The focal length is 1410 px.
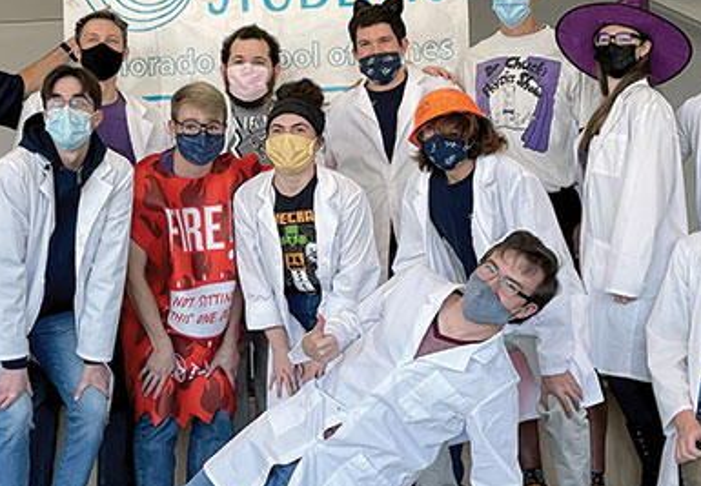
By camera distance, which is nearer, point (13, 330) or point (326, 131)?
point (13, 330)

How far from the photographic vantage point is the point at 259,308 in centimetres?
424

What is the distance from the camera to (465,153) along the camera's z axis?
4.09 meters

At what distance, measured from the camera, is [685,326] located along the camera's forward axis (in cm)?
420

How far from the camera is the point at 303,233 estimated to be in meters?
4.23

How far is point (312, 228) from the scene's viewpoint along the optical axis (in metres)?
4.23

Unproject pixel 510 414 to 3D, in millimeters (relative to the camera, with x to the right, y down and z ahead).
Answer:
(388, 416, 3459)

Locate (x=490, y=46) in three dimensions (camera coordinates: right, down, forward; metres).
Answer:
(0.49, -0.69, 4.97)

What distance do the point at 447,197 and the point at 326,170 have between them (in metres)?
0.40

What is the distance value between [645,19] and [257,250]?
57.0 inches

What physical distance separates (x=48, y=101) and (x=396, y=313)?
4.23ft

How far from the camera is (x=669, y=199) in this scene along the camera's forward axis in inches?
178

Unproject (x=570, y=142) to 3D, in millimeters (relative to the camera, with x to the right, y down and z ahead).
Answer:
(752, -343, 4890)

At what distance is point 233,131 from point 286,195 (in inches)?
27.6

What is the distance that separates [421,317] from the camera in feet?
11.3

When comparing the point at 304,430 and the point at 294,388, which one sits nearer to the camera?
the point at 304,430

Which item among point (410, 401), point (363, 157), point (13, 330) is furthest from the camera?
point (363, 157)

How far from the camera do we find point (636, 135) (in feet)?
14.7

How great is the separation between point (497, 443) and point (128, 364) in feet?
4.81

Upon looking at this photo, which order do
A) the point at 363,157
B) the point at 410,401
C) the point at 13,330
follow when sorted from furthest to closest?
the point at 363,157 > the point at 13,330 > the point at 410,401

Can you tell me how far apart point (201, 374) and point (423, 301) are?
115cm

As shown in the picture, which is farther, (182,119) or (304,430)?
(182,119)

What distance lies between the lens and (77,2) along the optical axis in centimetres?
560
